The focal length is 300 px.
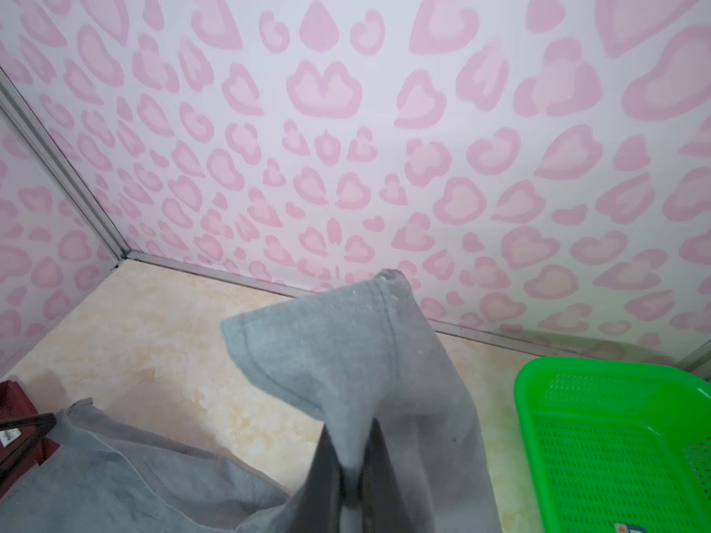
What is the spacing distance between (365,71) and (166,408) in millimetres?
560

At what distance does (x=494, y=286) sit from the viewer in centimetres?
50.5

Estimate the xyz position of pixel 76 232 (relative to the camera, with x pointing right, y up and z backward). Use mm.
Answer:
(-644, 74, -671)

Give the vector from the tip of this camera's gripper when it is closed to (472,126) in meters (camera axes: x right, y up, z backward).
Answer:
(0.142, 0.208, -0.267)

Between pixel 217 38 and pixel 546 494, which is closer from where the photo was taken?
pixel 546 494

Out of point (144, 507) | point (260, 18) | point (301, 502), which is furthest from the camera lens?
point (144, 507)

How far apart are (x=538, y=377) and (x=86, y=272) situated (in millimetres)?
961

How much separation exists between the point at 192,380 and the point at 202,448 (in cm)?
11.5

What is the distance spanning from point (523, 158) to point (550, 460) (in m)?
0.385

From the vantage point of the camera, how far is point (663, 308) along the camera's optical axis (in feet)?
1.449

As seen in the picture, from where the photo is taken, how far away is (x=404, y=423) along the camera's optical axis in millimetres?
102

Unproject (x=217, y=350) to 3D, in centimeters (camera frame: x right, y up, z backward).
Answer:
(-26.1, -14.8, -55.3)

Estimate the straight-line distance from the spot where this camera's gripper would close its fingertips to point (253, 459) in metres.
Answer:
0.430

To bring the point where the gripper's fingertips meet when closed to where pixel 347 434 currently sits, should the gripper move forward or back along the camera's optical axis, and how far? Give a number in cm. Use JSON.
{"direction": "back", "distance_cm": 1.8}

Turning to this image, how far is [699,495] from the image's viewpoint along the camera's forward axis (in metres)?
0.387

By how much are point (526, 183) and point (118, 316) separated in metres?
0.772

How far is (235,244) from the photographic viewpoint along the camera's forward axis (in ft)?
2.085

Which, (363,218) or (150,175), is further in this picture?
(150,175)

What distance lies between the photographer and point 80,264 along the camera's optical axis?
691 millimetres

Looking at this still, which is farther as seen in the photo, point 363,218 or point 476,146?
point 363,218

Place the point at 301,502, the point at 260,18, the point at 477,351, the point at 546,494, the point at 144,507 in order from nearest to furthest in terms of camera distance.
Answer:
1. the point at 301,502
2. the point at 546,494
3. the point at 260,18
4. the point at 144,507
5. the point at 477,351

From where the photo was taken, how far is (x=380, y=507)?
6.1 cm

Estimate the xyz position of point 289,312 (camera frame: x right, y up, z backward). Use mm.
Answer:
(-21, -13, -91)

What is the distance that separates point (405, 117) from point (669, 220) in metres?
0.335

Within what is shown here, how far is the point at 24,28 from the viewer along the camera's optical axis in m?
0.438

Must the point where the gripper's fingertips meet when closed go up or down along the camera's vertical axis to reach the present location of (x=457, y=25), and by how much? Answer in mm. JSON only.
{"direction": "up", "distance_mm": 279}

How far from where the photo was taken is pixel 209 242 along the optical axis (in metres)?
0.655
